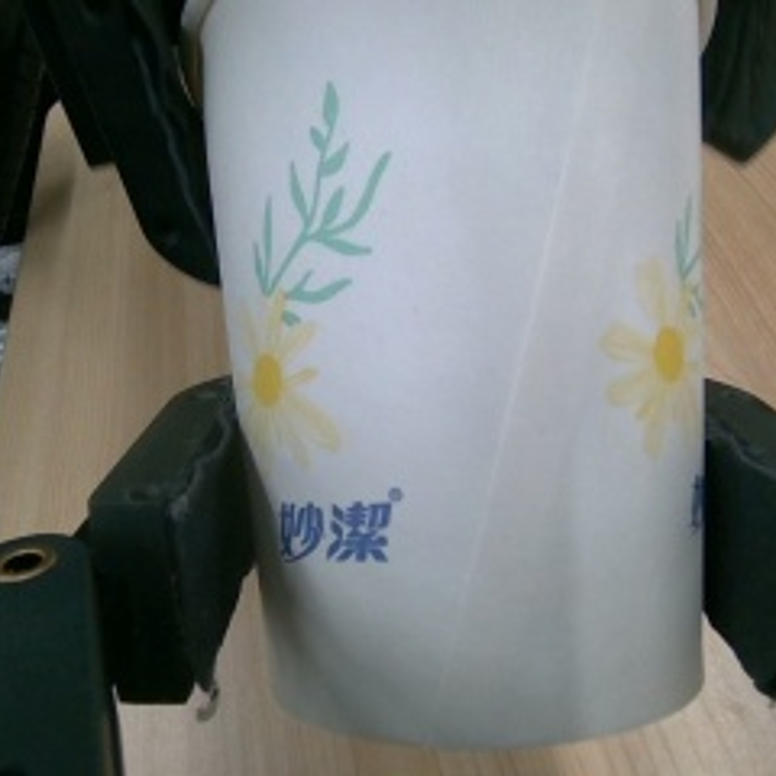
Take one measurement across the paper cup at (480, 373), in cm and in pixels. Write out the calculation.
True size: about 4.9 cm
Edges: (234, 373), (700, 373)
Size in the image = 700 - 234 = 466 px
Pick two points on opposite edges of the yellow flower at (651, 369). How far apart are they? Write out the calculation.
True size: about 1.8 cm
Edges: (651, 263), (651, 454)
Size in the image = 454 - 263 = 191 px
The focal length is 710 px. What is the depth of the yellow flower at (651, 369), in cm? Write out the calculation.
Depth = focal length * true size / size in the image = 710 * 1.8 / 191 = 6.7 cm
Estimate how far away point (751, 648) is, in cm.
7.4
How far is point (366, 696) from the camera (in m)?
0.072
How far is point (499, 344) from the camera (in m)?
0.063
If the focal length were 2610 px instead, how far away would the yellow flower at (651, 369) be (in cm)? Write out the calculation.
Depth = focal length * true size / size in the image = 2610 * 1.8 / 191 = 24.6 cm
